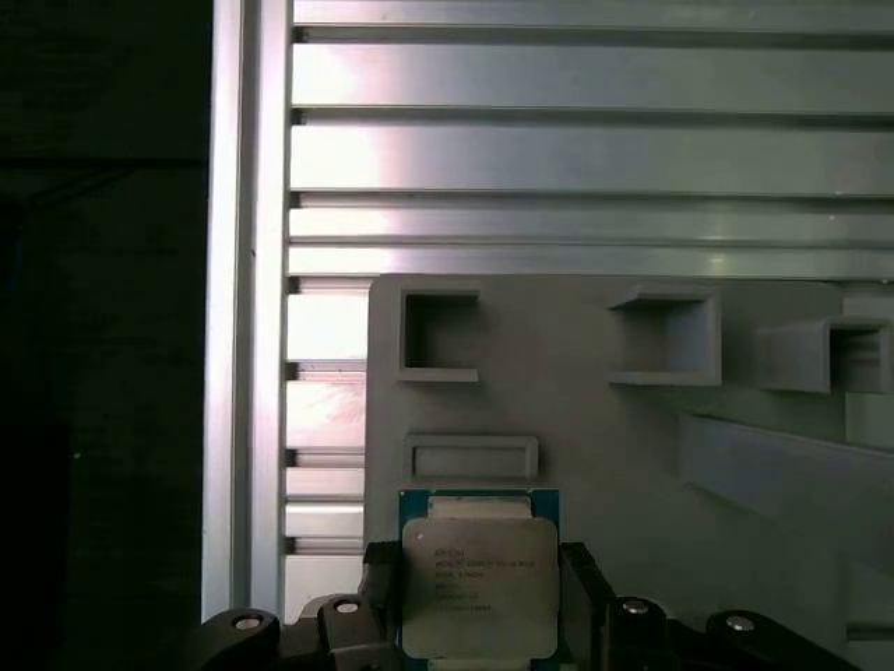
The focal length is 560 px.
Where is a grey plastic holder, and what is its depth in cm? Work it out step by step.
Location: (836, 352)
Opposite edges: (824, 319), (825, 393)
Span in the image = sqrt((825 - 824)^2 + (393 - 319)^2) = 74 px
True span: about 2.8 cm
Depth = focal length * true span / span in the image = 560 * 2.8 / 74 = 21.2 cm
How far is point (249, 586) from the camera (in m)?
0.253
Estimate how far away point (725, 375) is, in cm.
25.0
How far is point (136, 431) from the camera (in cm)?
106.6
